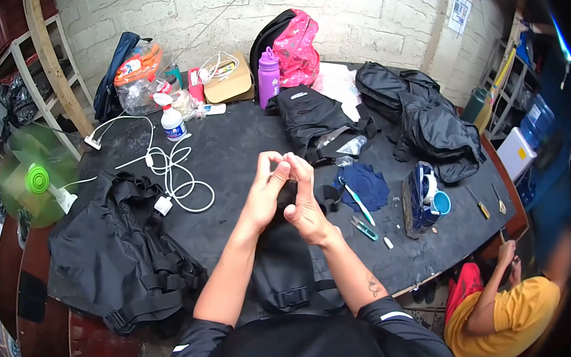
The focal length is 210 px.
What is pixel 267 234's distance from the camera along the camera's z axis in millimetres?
419

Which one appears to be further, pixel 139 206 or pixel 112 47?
pixel 112 47

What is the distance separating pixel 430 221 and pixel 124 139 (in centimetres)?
112.0

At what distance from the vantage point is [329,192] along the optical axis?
580mm

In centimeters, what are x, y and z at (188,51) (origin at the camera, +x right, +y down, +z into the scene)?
(-53.9, -72.2, 95.8)

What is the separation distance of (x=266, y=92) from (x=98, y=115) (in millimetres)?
818

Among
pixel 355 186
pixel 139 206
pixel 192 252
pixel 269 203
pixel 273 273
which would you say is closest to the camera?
pixel 269 203

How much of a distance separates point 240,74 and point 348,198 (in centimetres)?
61.8

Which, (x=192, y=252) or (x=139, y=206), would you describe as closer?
(x=139, y=206)

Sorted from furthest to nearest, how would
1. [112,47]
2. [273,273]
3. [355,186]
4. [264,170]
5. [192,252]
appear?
[112,47]
[355,186]
[192,252]
[273,273]
[264,170]

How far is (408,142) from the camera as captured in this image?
27.01 inches

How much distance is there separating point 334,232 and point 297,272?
0.122 meters

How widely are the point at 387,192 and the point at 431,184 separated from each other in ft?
0.513

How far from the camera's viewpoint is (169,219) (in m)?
0.526

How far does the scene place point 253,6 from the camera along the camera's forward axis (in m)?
0.823

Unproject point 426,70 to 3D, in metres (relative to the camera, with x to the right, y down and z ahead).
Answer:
(1.082, -0.777, 1.178)

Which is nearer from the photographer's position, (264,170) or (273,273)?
(264,170)

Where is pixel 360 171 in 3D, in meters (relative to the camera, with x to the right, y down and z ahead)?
(0.243, -0.021, 0.660)

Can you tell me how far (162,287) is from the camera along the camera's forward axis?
0.955ft

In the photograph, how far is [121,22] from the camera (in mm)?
660

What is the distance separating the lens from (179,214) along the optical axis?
0.541m

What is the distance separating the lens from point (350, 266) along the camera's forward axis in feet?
1.066

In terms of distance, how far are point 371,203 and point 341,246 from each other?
1.025 ft
